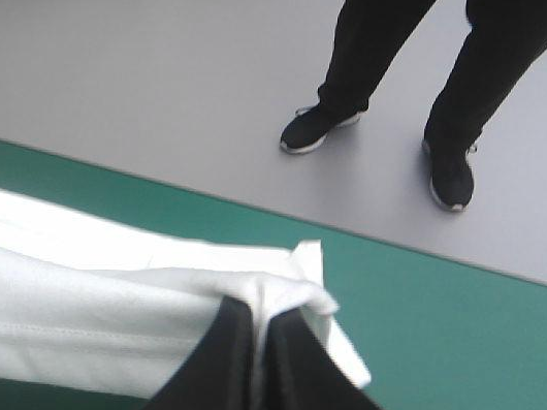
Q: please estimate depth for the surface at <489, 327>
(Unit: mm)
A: 342 millimeters
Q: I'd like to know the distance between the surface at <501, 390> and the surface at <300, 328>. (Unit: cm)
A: 27.2 centimeters
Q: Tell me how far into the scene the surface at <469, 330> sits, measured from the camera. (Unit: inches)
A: 13.4 inches
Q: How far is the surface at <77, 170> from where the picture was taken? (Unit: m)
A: 0.416 meters
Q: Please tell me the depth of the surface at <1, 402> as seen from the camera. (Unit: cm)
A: 32.3 centimeters
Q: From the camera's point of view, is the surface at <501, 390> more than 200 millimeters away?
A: yes
